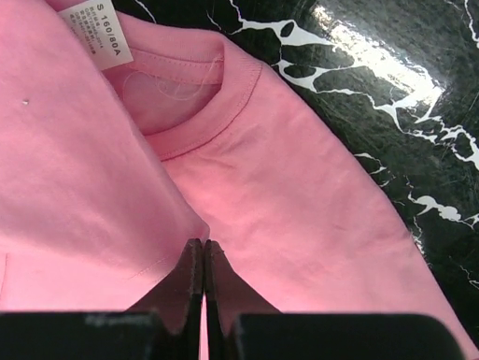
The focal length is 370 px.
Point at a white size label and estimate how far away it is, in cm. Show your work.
Position in the image: (95, 30)
Endpoints: (81, 41), (121, 26)
Size in pixels = sqrt((121 - 81)^2 + (41 - 26)^2) = 43 px
Actual size: about 2.1 cm
Depth = focal length * actual size / size in pixels = 370 * 2.1 / 43 = 18.1 cm
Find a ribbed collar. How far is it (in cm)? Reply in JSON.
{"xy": [218, 100], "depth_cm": 18.4}
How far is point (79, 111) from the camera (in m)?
0.18
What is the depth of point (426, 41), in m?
0.16
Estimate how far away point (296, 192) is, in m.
0.21
